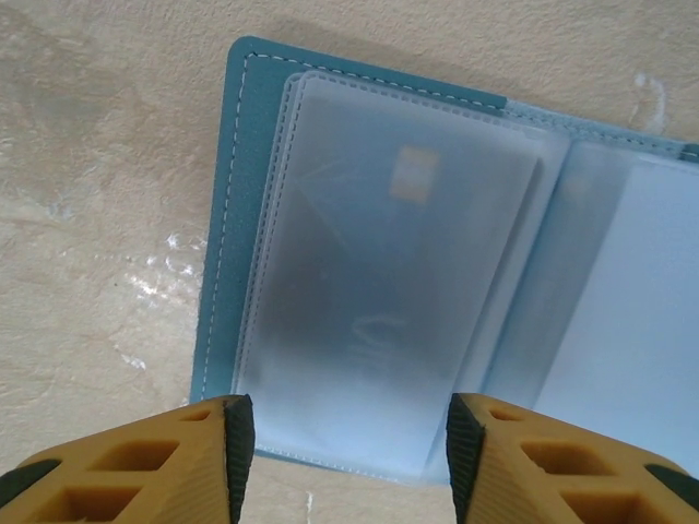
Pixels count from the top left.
Taking the point where the gripper's fingers meet when closed as the origin, give the x, y, z location of the gold chip in cm along the camera axes, x forward, y right, z down.
(0.0, 1.4, -5.2)
